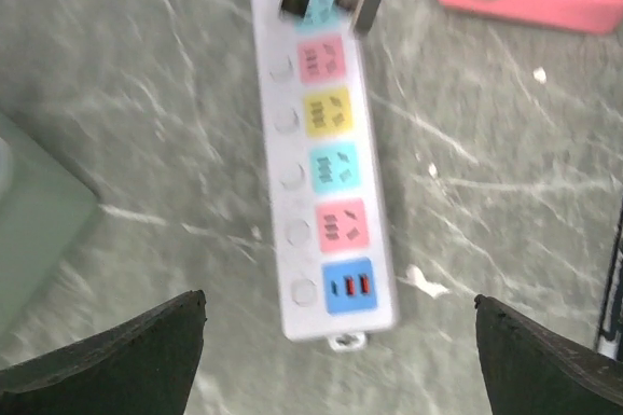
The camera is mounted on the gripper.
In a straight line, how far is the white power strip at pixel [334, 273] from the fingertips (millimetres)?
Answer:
That's about 167 millimeters.
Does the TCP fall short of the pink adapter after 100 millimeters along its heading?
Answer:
Yes
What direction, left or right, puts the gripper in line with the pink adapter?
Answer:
Confirmed: right.
